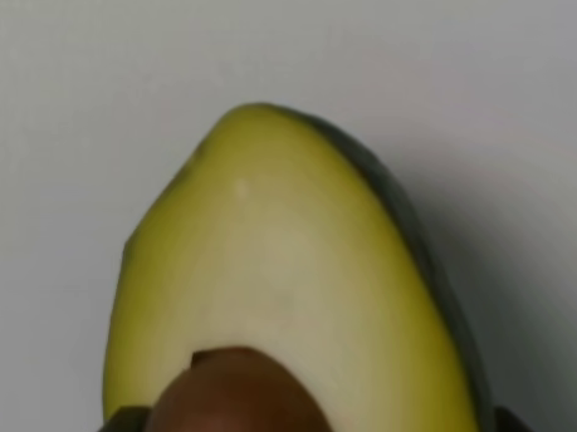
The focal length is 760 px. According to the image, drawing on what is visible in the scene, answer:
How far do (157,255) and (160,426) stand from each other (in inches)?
0.92

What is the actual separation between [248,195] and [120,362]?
0.099ft

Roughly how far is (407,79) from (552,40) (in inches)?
0.96

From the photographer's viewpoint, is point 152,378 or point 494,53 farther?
point 494,53

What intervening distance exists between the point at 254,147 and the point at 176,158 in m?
0.050

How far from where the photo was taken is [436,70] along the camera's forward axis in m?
0.134

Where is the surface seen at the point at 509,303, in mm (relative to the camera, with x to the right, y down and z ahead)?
(42, 17, 146)

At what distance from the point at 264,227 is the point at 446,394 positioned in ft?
0.098

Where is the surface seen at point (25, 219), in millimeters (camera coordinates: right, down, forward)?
(-53, 1, 154)

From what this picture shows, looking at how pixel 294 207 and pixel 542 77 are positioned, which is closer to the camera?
pixel 294 207

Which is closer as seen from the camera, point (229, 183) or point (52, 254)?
point (229, 183)

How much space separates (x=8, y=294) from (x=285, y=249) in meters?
0.087

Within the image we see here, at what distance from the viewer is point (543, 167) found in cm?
13.7

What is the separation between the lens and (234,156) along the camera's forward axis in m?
0.101

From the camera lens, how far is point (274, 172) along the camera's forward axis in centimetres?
9.8

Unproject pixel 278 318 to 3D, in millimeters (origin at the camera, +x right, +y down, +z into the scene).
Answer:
(-1, 13, 95)

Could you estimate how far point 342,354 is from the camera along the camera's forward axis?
0.091m

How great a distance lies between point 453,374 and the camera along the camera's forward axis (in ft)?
0.291

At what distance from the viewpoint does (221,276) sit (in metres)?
0.099

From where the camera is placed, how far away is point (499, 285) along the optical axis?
5.70 inches

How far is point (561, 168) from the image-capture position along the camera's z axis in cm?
13.7
